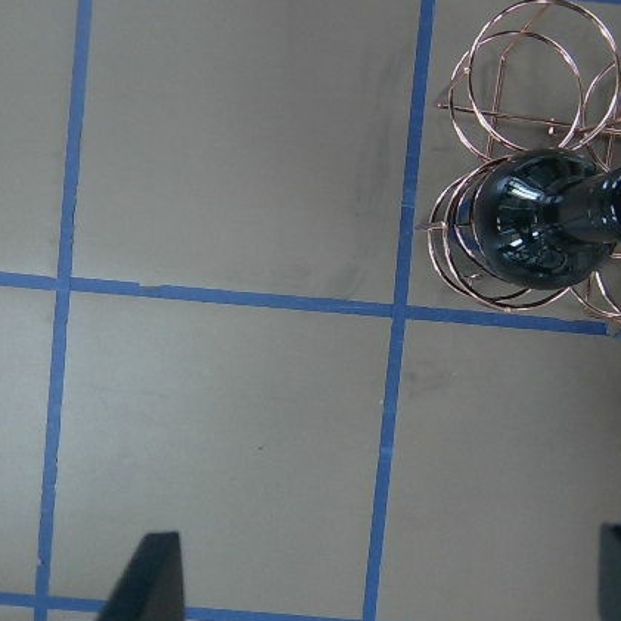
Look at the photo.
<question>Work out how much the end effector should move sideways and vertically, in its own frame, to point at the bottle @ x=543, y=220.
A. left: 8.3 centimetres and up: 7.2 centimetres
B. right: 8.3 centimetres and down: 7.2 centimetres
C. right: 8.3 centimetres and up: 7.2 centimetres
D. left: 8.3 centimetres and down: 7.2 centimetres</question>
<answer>C.</answer>
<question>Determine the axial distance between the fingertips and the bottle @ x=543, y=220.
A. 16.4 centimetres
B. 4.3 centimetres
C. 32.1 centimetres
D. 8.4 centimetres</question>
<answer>A.</answer>
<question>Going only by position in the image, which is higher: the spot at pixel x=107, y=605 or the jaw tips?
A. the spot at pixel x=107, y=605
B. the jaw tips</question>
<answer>B.</answer>
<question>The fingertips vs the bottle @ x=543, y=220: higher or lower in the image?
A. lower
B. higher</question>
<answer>A.</answer>
